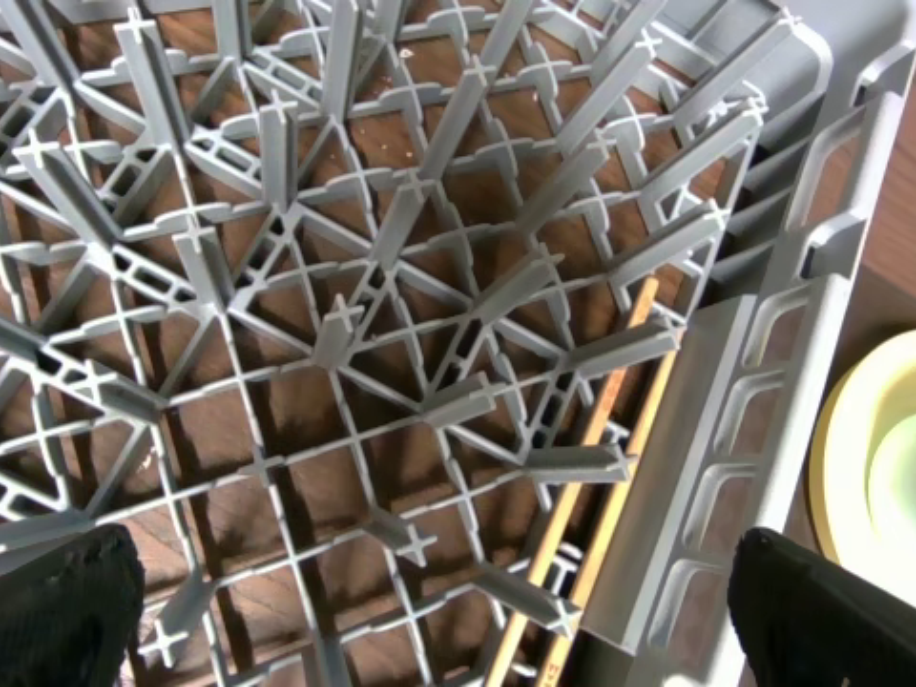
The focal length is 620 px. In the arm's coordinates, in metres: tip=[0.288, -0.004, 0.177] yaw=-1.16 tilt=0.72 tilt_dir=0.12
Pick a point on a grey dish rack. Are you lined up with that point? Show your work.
Grey dish rack: at (768, 399)
Where the gripper would land, going straight down: (322, 513)
Offset right in the picture ≈ 0.163 m
Offset up in the picture ≈ 0.046 m
Picture right, in the arm's axes = (cos(yaw), sin(yaw)) = (cos(-1.16), sin(-1.16)) = (0.399, -0.917)
Picture up, in the arm's axes = (-sin(yaw), cos(yaw)) = (0.917, 0.399)
Move = offset right * picture right + offset up * picture up = 0.163 * (0.399, -0.917) + 0.046 * (0.917, 0.399) = (0.107, -0.131) m
Target = tip + move = (0.288, -0.004) + (0.107, -0.131) = (0.395, -0.135) m
Distance to move = sqrt(0.107^2 + (-0.131)^2) = 0.169 m
Lined up (within 0.02 m)? 0.169 >= 0.02, so no
